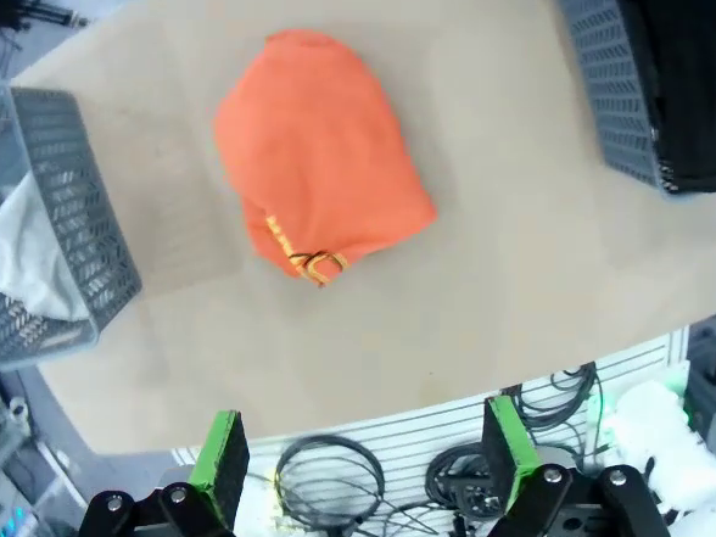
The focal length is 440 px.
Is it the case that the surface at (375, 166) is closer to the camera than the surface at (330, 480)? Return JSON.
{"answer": true}
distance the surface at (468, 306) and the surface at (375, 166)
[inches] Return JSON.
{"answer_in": 8.1}
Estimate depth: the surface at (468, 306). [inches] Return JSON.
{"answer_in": 19.8}
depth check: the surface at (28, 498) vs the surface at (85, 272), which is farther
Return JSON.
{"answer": "surface at (28, 498)"}
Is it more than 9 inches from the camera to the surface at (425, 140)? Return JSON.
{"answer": true}
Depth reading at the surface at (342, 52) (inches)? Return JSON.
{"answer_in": 13.9}
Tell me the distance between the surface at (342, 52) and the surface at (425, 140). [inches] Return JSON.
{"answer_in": 5.3}
